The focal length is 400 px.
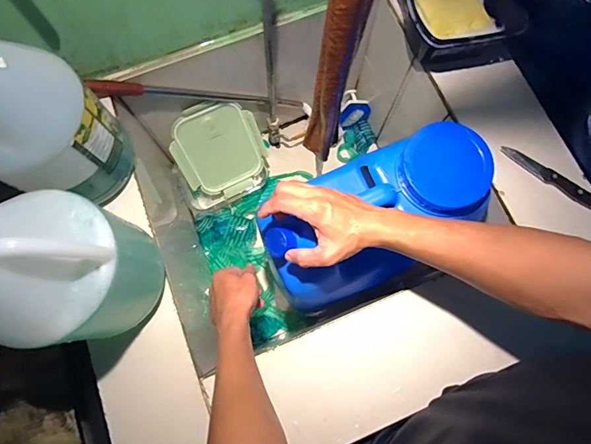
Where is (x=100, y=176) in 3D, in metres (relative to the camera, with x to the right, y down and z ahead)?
(-0.256, -0.060, 0.517)

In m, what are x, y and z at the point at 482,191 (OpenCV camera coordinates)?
(0.243, -0.040, 0.514)

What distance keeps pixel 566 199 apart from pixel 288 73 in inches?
24.72

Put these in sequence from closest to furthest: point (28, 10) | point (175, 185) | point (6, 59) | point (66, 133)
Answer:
point (6, 59)
point (66, 133)
point (28, 10)
point (175, 185)

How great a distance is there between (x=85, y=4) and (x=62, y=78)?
159 mm

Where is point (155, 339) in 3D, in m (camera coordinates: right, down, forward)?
(-0.186, 0.154, 0.535)

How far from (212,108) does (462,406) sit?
2.117 feet

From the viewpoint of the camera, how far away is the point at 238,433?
1.263 feet

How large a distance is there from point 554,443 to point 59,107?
507 mm

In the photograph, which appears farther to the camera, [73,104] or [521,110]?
[521,110]

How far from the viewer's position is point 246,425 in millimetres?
394

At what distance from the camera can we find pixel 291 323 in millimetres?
895

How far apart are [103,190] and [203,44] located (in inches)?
11.49

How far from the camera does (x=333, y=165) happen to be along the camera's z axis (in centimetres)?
98.3

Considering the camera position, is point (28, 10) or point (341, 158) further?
point (341, 158)

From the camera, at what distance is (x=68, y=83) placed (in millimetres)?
424

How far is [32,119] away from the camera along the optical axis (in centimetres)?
39.4

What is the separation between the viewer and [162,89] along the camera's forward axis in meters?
0.687

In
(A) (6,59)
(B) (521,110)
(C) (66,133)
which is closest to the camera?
(A) (6,59)

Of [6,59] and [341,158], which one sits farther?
[341,158]

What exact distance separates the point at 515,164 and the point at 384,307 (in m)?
0.301

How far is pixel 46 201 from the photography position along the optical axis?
37.3cm

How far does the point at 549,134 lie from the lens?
610mm
